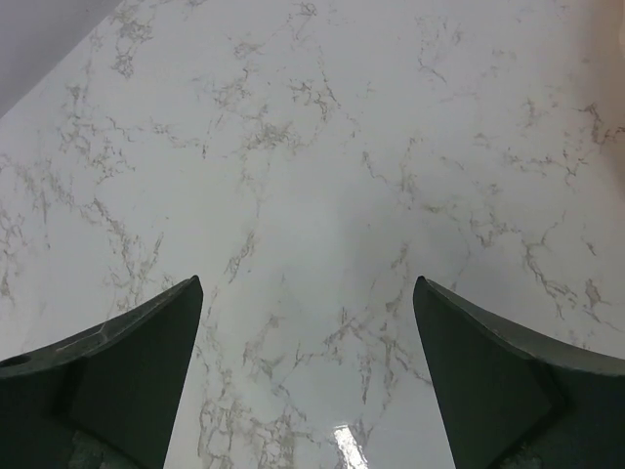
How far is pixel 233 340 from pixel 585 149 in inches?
9.28

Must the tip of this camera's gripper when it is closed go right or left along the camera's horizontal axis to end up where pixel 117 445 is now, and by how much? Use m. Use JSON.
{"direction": "left", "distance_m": 0.042}

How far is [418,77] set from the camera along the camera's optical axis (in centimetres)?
25.4

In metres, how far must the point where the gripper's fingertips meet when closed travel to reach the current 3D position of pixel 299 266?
0.103

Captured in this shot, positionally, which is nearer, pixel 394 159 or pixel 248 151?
pixel 394 159

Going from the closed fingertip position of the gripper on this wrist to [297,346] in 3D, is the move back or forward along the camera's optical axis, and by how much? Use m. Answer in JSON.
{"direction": "forward", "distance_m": 0.088}

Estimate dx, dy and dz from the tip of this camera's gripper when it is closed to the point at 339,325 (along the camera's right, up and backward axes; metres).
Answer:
(0.019, -0.033, -0.080)

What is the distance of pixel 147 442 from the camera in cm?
10.2

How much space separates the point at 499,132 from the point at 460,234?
6.5 centimetres

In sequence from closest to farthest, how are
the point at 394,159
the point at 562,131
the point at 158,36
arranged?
the point at 562,131 → the point at 394,159 → the point at 158,36

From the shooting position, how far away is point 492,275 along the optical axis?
0.200m

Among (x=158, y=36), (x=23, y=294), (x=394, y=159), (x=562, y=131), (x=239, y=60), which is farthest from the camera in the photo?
(x=158, y=36)

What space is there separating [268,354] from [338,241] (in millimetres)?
85

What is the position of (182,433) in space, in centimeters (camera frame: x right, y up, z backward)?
(-8.7, -13.3, -25.5)

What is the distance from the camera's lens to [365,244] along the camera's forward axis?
236 mm

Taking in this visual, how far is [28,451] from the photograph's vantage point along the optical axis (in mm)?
63

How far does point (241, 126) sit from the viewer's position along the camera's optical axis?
1.029ft

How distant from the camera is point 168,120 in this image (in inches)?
14.13

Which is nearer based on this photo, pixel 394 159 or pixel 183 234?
pixel 394 159

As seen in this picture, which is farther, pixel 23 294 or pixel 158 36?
pixel 158 36

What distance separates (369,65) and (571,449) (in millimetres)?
263

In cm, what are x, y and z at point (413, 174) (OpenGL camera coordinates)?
(6.3, 3.8, -23.6)

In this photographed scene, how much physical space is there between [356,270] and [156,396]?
0.485ft

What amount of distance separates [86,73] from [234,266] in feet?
1.174

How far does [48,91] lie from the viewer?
48.8cm

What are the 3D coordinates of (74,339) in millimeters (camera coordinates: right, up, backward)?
(-56, -25, -90)

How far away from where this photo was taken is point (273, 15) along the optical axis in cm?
33.6
